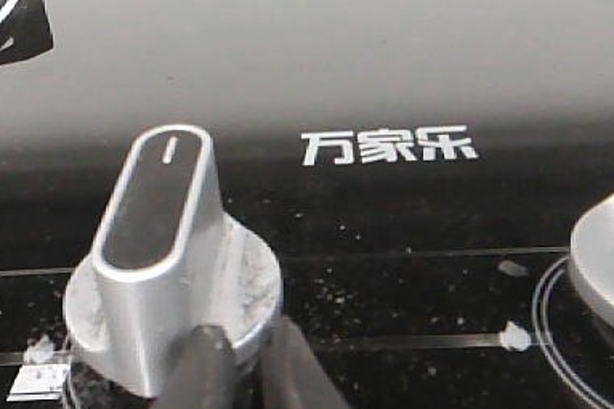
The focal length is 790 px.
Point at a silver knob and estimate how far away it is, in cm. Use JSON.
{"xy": [167, 246], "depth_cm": 13.9}
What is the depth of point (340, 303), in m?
0.175
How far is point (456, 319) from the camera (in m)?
0.168
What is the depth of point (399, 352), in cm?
16.3
